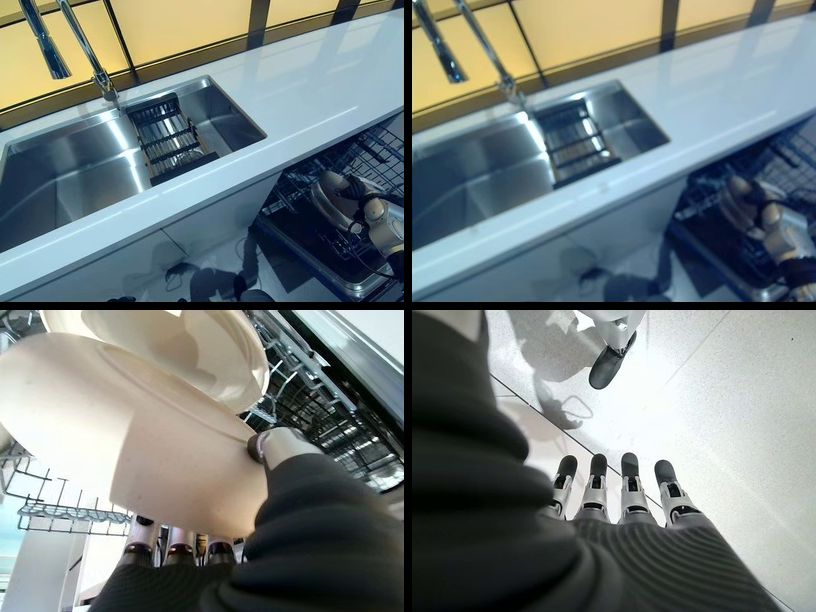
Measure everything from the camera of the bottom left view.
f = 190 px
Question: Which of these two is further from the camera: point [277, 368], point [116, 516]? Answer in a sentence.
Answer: Comparing point [116, 516] and point [277, 368], the more distant object is point [116, 516].

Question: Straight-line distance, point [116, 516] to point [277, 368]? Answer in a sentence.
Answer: The straight-line distance between point [116, 516] and point [277, 368] is 42.6 cm.

